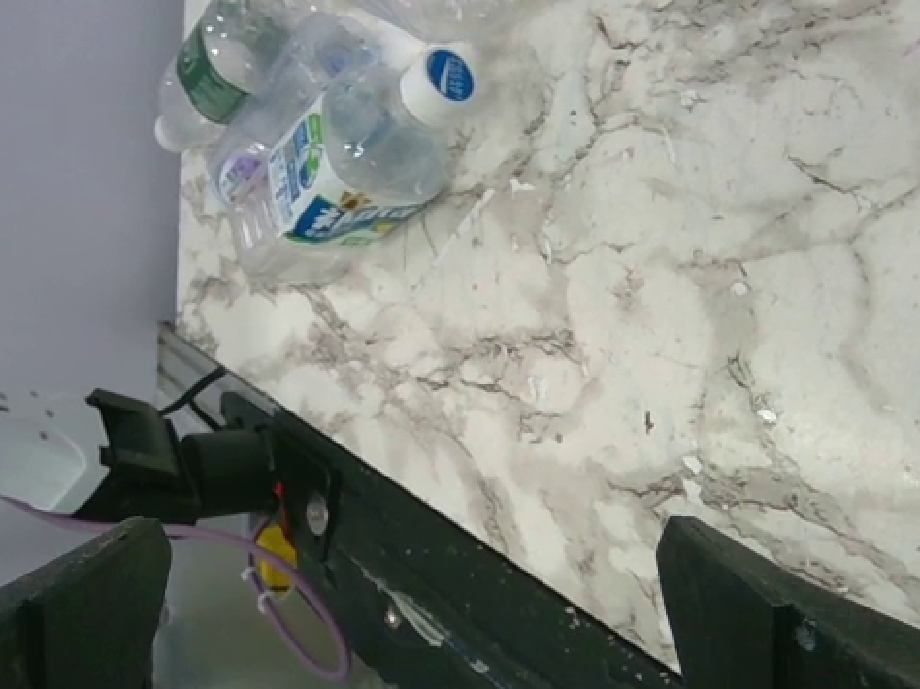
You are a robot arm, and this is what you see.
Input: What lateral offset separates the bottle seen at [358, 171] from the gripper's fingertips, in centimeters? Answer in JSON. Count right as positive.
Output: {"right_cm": -3.3}
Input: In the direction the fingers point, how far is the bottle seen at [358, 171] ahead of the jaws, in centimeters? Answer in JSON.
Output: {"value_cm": 26.9}
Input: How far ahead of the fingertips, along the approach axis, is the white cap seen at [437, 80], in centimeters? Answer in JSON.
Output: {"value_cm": 26.9}
